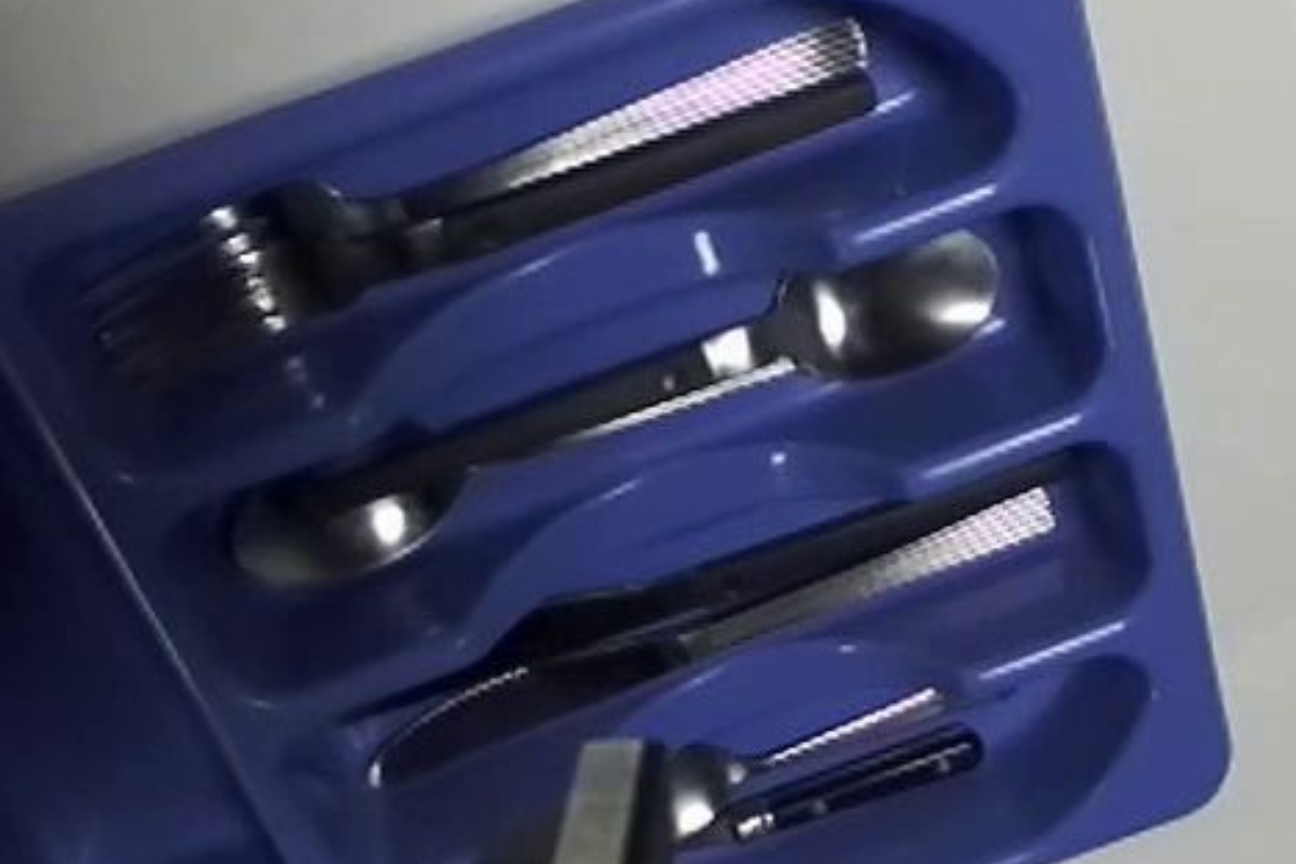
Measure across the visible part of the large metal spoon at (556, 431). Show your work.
True size ≈ 20.8 cm
Endpoints: (234, 551), (998, 268)
Apparent size = √((998 - 234)² + (551 - 268)²) = 815 px
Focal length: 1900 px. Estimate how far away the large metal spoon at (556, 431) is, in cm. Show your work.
Distance = focal length · true size / apparent size = 1900 · 20.8 / 815 = 48.5 cm
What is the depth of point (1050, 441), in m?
0.484
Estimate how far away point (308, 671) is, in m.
0.481
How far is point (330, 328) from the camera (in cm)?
46.7
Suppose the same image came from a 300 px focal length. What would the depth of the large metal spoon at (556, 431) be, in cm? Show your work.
Distance = focal length · true size / apparent size = 300 · 20.8 / 815 = 7.7 cm
